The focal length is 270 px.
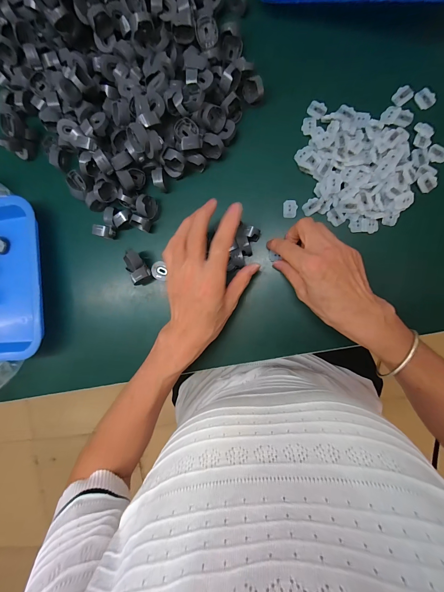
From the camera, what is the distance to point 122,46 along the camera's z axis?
0.323 meters

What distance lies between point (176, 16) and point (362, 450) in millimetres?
494

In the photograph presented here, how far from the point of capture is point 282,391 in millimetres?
290

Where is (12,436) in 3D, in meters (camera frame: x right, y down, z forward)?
(-1.209, 0.811, 1.553)

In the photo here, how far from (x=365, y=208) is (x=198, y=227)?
0.197 metres

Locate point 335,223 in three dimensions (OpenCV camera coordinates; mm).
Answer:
(141, -90, 334)

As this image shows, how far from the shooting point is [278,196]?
1.221ft

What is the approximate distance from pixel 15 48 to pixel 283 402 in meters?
0.547

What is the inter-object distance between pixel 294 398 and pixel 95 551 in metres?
0.218

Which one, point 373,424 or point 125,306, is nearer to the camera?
point 373,424

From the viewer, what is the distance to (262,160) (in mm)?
362

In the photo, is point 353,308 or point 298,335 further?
point 298,335

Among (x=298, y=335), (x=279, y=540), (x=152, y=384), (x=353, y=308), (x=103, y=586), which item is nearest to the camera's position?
(x=279, y=540)

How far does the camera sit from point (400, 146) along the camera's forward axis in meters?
0.313

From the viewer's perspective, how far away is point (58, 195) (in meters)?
0.383

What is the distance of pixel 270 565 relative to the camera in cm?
16.0

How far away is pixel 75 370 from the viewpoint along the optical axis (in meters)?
0.381

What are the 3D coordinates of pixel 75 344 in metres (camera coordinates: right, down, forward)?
(-0.210, 0.069, 0.385)

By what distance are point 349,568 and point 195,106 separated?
41.9 centimetres

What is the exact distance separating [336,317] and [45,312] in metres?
0.393

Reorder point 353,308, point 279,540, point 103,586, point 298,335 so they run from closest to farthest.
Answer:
point 279,540 → point 103,586 → point 353,308 → point 298,335

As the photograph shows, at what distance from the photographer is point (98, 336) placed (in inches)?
15.13
